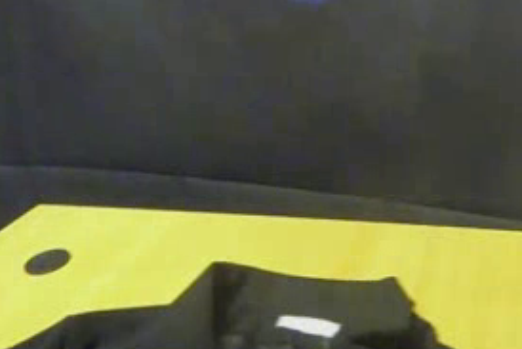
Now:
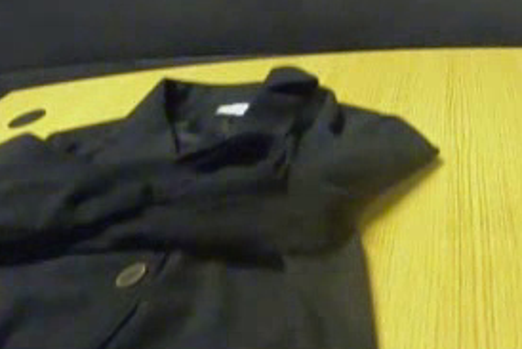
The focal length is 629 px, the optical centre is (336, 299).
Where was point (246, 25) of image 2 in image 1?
[329, 160]
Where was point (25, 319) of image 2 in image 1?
out of view
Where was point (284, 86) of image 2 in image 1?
[378, 338]
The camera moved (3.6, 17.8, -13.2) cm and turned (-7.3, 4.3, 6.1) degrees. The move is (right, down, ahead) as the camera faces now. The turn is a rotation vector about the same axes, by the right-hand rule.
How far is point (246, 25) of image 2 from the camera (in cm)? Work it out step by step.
Match in image 1: (329, 160)
Lens distortion: too large to triangulate
Depth ≈ 86.1 cm
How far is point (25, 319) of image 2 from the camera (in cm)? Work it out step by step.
Match in image 1: out of view, so can't triangulate
Depth ≈ 34.8 cm
